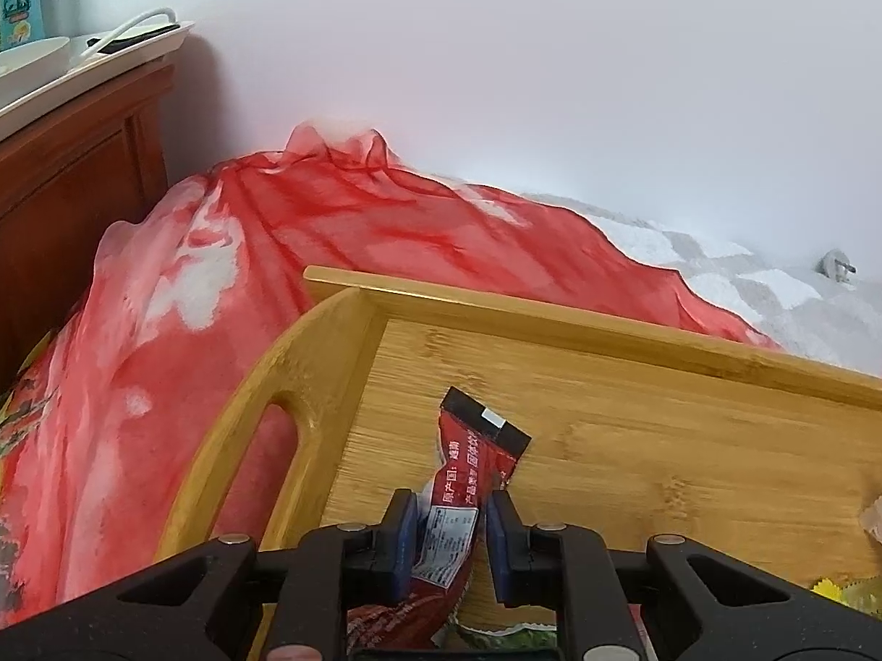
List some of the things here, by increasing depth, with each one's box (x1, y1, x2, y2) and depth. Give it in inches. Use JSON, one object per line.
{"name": "red snack packet", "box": [347, 387, 530, 650], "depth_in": 6.7}
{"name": "white plug", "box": [818, 249, 857, 283], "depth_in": 17.6}

